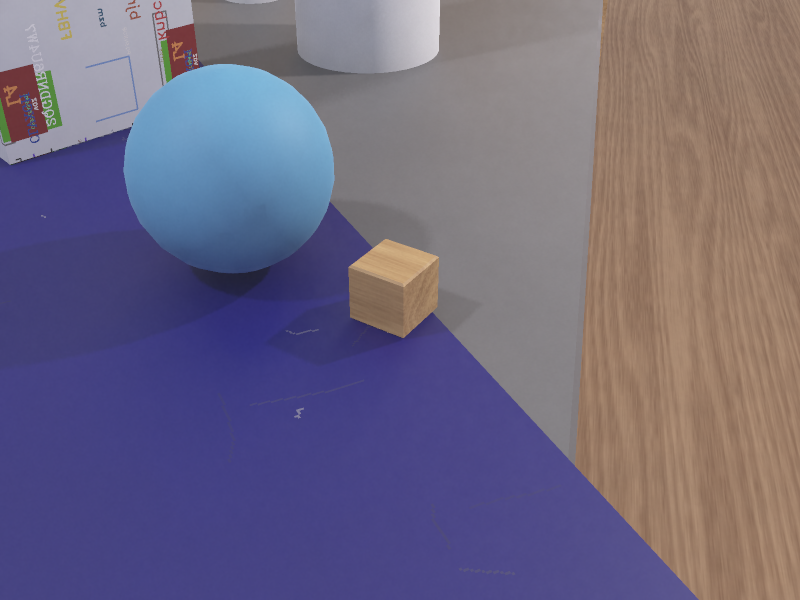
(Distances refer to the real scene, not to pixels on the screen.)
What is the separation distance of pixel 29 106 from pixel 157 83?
0.058m

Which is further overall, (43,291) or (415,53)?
(415,53)

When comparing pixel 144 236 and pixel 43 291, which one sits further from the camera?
pixel 144 236

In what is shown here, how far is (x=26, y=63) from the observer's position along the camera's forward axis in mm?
365

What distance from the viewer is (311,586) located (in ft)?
0.677

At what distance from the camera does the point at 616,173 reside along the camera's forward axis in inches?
75.80

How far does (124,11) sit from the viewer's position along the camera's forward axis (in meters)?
0.384

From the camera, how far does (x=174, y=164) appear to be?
0.886ft

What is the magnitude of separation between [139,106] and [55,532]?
23.7 centimetres

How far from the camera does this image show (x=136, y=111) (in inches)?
16.05

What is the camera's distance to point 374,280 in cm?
27.6

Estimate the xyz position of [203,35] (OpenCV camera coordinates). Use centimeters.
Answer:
(-10.9, -14.7, 51.7)

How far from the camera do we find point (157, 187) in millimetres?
274

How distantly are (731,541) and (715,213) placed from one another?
2.741 ft

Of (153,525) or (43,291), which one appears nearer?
(153,525)

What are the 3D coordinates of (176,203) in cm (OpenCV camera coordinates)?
(-6.6, -2.8, 27.3)

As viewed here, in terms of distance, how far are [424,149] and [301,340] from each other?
0.470 ft
